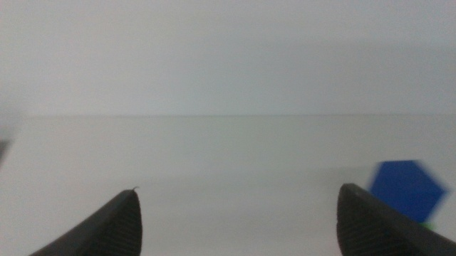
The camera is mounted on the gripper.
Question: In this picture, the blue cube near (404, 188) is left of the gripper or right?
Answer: Right

